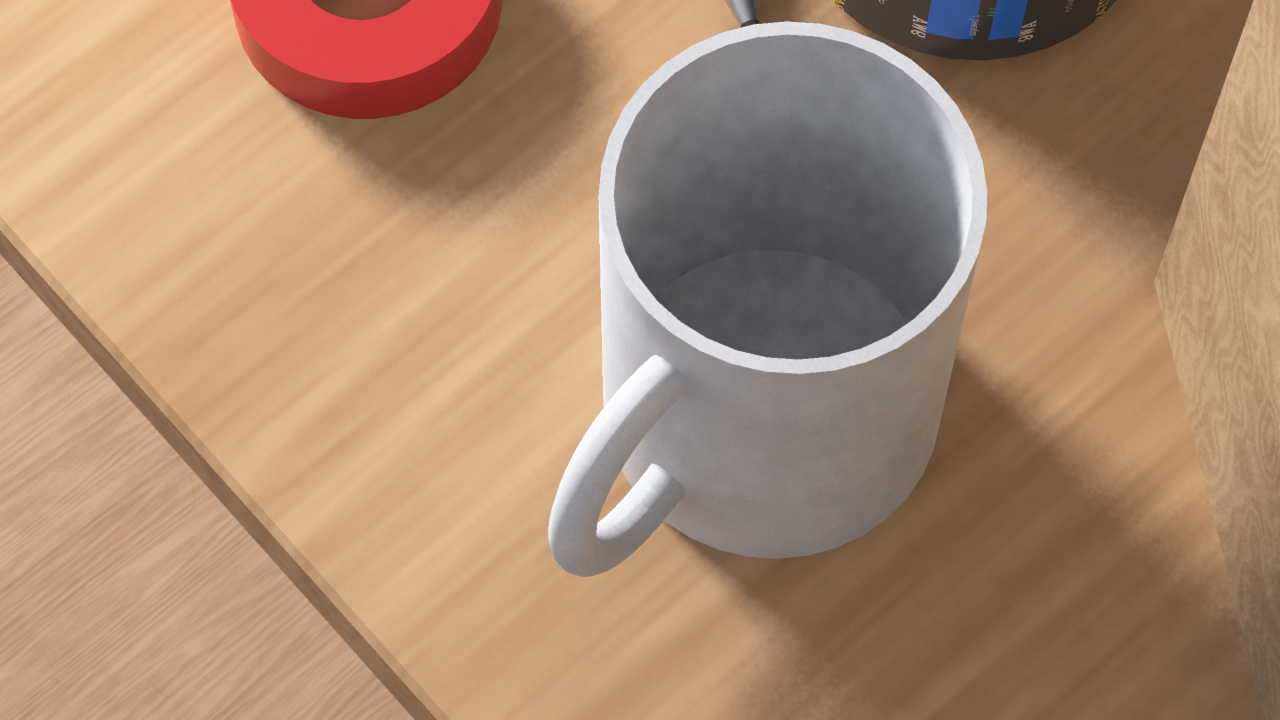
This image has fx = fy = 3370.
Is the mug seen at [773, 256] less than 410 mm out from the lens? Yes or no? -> no
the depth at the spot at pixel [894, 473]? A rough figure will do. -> Estimated at 740 mm.
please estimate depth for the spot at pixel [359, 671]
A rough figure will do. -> Somewhere near 1496 mm.
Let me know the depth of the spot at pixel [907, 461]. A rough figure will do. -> Roughly 741 mm.
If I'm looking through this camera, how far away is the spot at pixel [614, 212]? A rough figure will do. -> Looks like 675 mm.
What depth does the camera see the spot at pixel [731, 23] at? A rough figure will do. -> Around 816 mm.
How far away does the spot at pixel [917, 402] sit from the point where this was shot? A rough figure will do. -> Maybe 707 mm.
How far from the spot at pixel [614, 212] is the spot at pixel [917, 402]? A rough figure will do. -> Just about 81 mm.
